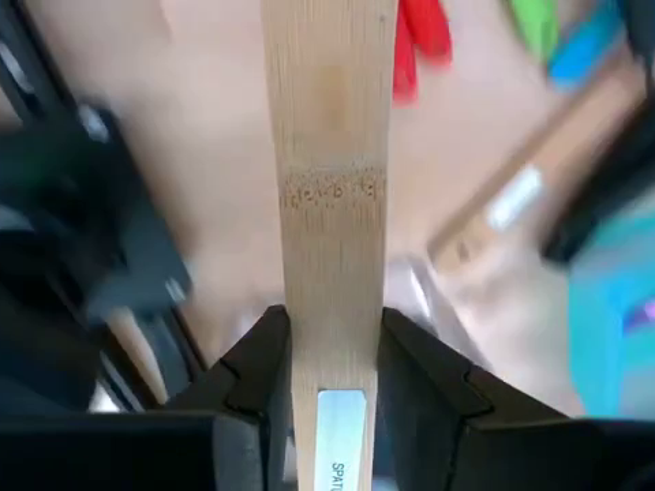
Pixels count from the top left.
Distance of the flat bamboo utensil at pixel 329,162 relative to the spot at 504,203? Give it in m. about 0.220 m
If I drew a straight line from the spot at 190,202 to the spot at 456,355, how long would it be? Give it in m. about 0.210 m
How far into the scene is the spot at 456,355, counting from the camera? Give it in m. about 0.081 m
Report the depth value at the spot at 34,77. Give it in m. about 0.191 m
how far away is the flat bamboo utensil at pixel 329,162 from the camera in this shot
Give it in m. about 0.084 m
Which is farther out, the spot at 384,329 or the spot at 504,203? the spot at 504,203
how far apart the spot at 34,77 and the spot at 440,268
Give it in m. about 0.254 m
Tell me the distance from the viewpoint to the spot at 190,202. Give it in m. about 0.257 m
